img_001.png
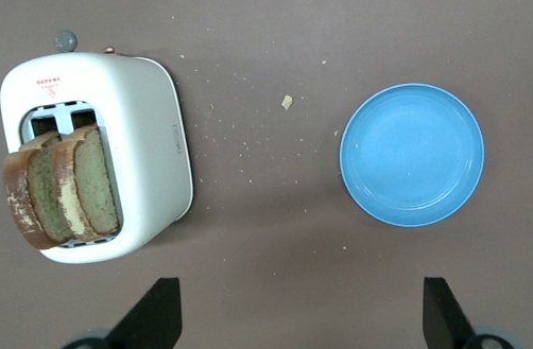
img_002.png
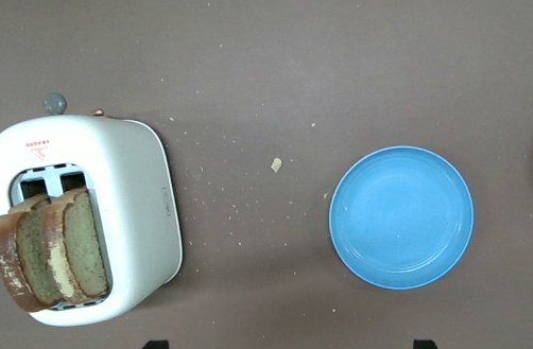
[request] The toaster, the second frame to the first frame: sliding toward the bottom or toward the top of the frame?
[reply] Toward the top
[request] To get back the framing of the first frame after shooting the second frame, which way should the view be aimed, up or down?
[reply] Down
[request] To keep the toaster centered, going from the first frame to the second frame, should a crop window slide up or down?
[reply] Down
